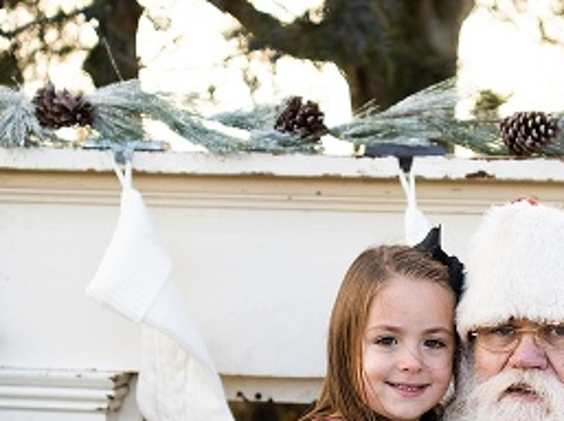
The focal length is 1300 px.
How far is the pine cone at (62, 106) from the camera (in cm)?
296.3
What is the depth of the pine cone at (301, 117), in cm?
297.1
